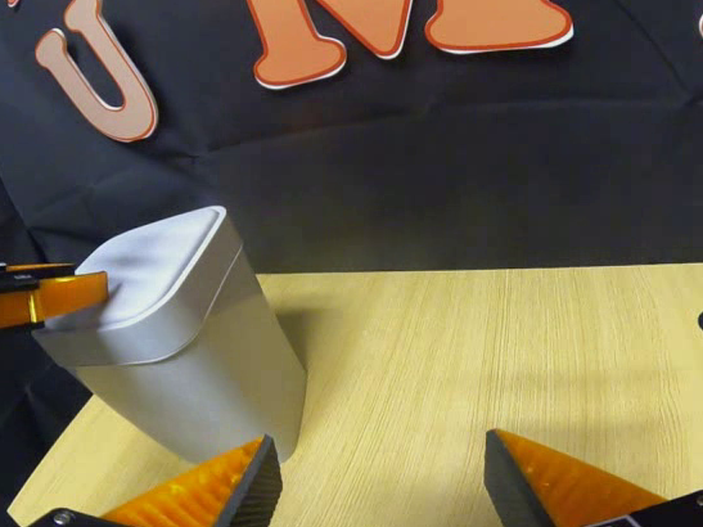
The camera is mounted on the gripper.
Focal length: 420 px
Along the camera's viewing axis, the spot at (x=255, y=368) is 42.3 cm out.
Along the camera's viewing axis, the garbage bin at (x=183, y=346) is 31.8 cm out.
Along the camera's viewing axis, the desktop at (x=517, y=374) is 48.5 cm out.
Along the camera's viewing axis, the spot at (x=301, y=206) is 60.9 cm out.
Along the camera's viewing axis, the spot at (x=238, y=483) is 10.8 cm out.
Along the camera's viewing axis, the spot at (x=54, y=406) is 80.5 cm out.
